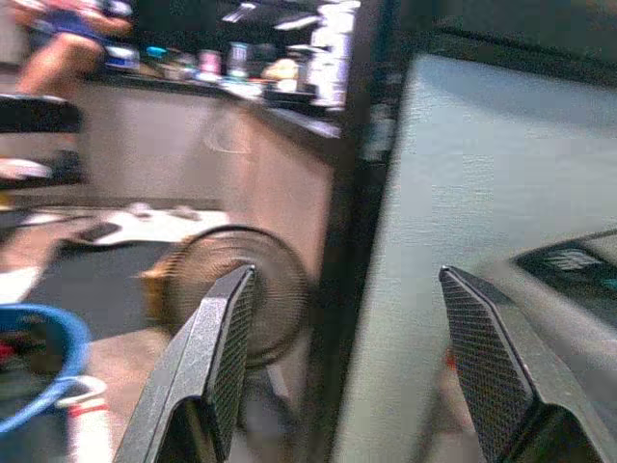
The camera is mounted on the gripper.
viewer distance to point 293,391: 101.7 centimeters
point 517,270 range from camera: 37.4 centimeters
sensor-to-point 345,346 distance: 60.1 centimeters
distance from camera to point 300,155: 96.8 centimeters
point 590,255–point 293,391 distance: 81.4 centimeters
camera-to-point 360,445 distance: 70.2 centimeters
